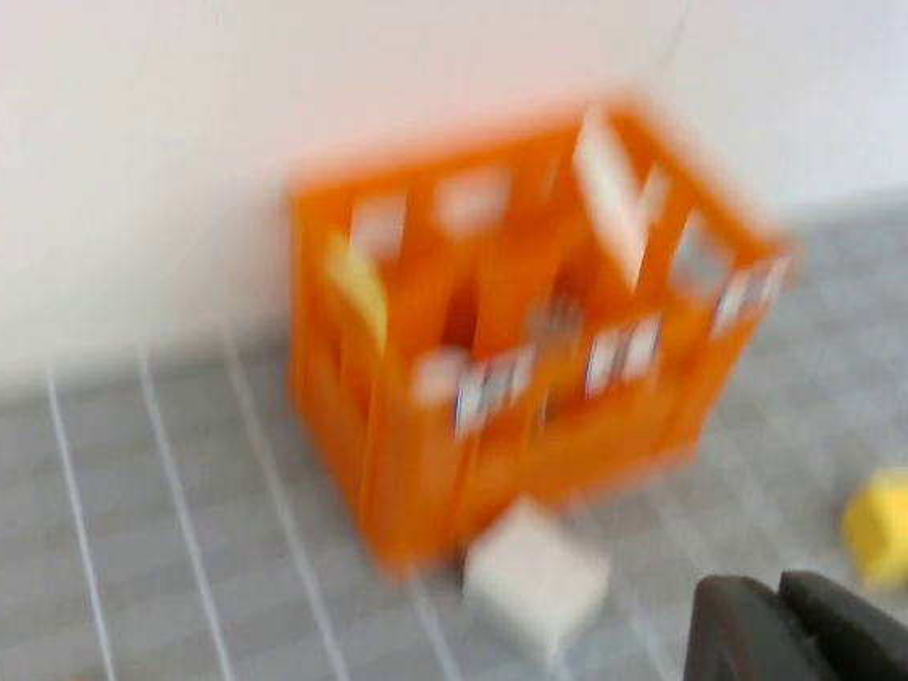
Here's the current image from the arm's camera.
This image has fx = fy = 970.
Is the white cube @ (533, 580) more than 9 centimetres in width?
no
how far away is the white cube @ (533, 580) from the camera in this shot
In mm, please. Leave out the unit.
462
